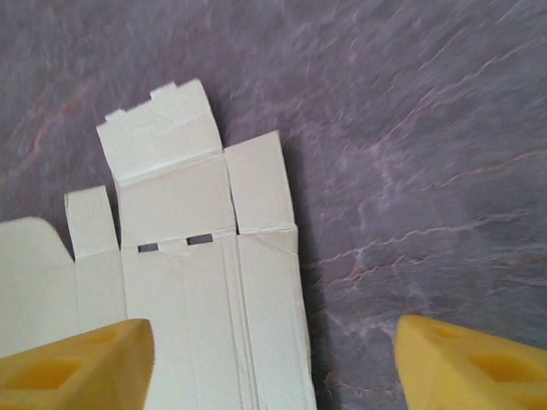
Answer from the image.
point (328,264) camera depth: 16cm.
point (445,356) vs point (178,68) nearer camera: Point (445,356).
point (452,194) vs point (297,37) nearer: Point (452,194).
depth of point (89,204): 24cm.
